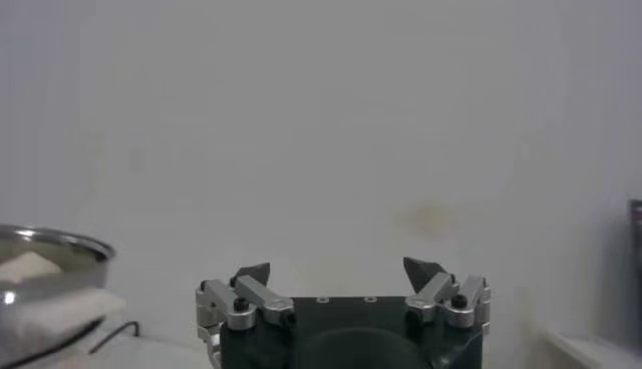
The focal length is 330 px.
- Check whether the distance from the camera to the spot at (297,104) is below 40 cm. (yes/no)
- no
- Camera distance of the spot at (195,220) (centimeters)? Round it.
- roughly 66 cm
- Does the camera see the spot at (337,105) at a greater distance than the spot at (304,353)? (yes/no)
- yes
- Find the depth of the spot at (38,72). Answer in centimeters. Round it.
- roughly 69 cm
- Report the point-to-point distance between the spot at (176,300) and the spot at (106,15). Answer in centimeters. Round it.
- roughly 61 cm
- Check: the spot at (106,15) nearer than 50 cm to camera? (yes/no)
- no
